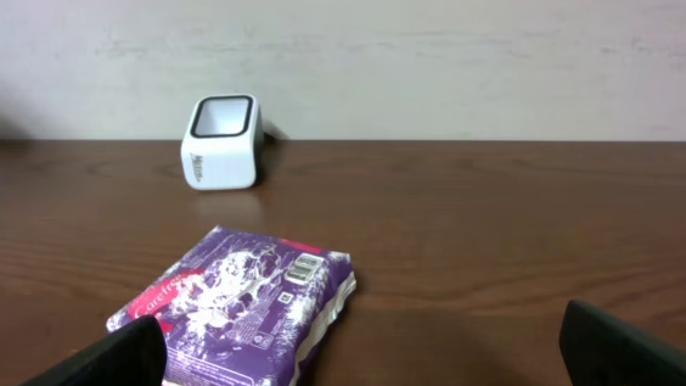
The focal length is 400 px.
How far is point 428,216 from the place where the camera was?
42.6cm

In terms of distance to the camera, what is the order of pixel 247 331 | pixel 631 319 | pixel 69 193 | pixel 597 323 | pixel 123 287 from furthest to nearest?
pixel 69 193
pixel 123 287
pixel 631 319
pixel 247 331
pixel 597 323

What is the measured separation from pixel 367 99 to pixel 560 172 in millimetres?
276

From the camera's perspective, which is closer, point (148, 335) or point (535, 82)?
point (148, 335)

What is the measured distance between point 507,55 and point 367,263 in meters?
0.353

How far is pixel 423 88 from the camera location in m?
0.556

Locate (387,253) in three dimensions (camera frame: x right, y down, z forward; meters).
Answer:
(0.042, 0.058, 0.375)

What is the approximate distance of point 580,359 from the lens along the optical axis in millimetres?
87

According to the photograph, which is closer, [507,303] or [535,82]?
[507,303]

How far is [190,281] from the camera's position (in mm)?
269

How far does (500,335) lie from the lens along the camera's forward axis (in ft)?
0.942

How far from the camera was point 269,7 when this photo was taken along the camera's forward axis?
0.523 m

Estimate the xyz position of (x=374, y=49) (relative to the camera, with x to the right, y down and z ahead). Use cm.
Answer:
(4.2, -19.4, 53.6)

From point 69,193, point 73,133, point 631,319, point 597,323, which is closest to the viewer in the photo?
point 597,323

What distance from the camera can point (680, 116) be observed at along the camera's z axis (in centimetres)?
53.7

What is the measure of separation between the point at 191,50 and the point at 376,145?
296 mm

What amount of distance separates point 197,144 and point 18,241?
209 mm

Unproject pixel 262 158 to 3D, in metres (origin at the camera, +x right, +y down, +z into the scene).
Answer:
(-0.115, -0.048, 0.569)

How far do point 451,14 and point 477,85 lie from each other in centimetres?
10.2

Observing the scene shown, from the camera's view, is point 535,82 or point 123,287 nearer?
point 123,287

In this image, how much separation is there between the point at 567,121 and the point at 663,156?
129 mm

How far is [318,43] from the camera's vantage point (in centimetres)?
54.0

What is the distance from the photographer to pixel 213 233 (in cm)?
31.8
